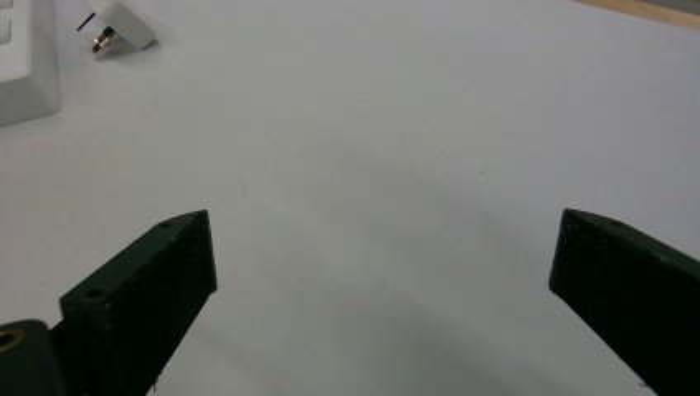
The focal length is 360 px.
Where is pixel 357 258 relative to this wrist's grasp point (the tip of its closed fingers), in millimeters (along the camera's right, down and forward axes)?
(-6, 18, 33)

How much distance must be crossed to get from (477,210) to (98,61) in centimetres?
24.4

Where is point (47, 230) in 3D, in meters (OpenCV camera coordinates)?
(-0.127, 0.014, 0.149)

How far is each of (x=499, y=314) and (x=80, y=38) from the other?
302 mm

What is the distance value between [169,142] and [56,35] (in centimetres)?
14.7

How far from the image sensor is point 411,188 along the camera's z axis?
168 mm

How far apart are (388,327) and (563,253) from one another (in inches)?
2.55

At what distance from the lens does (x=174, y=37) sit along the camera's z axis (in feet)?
0.806

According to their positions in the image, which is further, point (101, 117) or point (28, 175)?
point (101, 117)

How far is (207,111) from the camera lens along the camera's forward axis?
0.651ft

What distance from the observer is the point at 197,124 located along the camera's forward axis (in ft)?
0.629

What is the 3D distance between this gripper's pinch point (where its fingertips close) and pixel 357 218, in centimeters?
4.6

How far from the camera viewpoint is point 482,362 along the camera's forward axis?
0.402 ft

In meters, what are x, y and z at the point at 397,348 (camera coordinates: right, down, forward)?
(0.017, 0.053, 0.125)

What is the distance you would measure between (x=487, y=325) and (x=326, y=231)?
0.072m

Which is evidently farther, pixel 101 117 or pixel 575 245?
pixel 101 117

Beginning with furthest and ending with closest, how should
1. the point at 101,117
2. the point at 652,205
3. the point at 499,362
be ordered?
the point at 101,117
the point at 652,205
the point at 499,362

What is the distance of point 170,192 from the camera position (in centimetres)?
16.3

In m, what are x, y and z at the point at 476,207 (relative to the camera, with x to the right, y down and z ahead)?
(0.058, 0.004, 0.163)

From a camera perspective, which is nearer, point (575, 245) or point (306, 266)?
point (575, 245)

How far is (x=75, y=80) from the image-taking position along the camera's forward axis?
0.698 feet

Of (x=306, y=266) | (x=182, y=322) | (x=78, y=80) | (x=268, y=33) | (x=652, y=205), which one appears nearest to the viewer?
(x=182, y=322)

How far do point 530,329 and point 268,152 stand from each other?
13.7 centimetres

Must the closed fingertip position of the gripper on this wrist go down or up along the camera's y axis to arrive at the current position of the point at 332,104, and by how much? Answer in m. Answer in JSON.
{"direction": "up", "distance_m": 0.060}

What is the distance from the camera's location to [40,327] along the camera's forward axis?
5.4cm

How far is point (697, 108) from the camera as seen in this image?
0.214m

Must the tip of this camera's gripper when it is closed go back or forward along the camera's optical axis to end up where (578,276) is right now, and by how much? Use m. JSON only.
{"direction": "back", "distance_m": 0.028}
